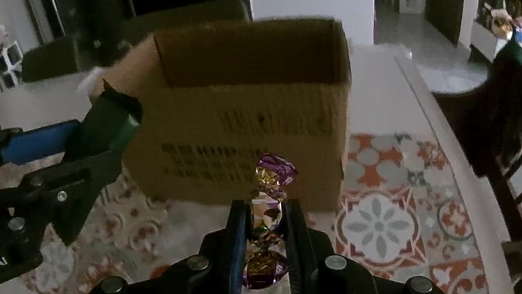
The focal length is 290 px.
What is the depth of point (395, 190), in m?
0.287
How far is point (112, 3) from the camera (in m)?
1.445
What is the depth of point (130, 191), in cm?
33.4
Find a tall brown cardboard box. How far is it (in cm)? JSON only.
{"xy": [226, 93], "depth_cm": 19.7}
